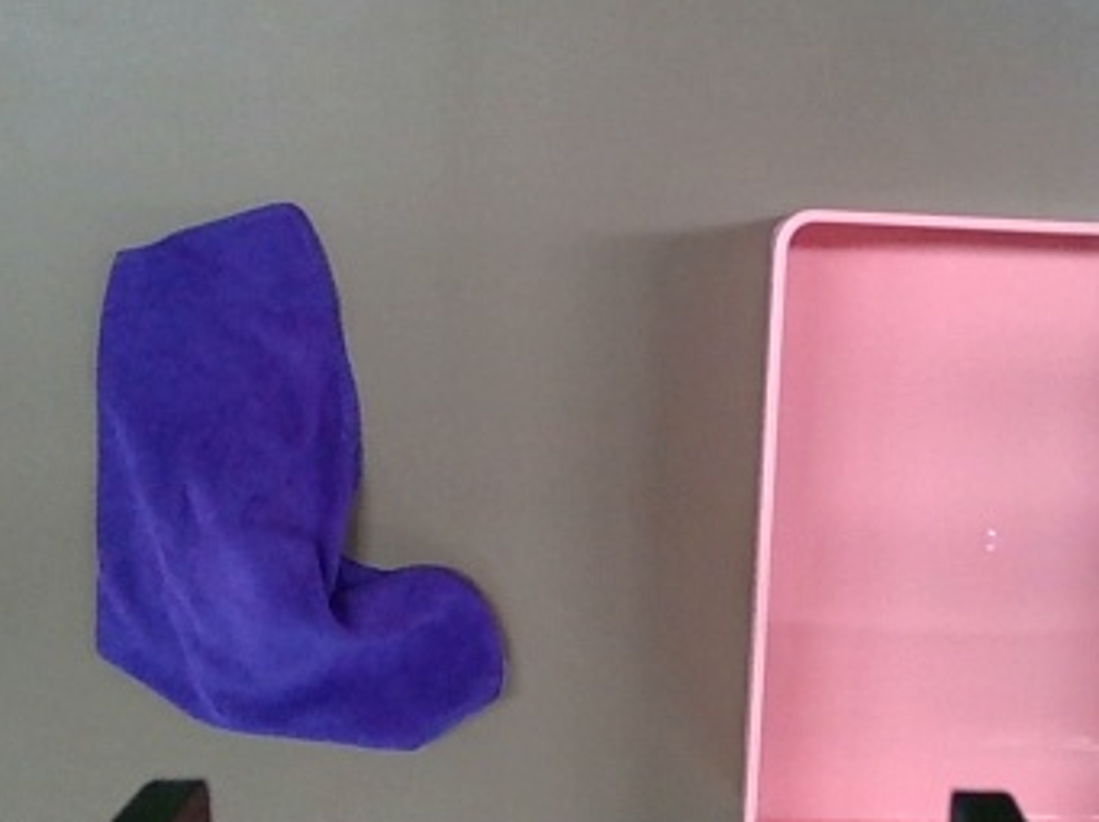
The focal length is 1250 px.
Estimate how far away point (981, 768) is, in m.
0.62
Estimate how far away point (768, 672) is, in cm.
60.6
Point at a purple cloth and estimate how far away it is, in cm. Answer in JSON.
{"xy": [233, 604], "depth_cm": 56.3}
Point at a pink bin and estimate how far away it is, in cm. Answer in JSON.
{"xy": [1065, 481], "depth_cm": 59.0}
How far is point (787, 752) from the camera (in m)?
0.61
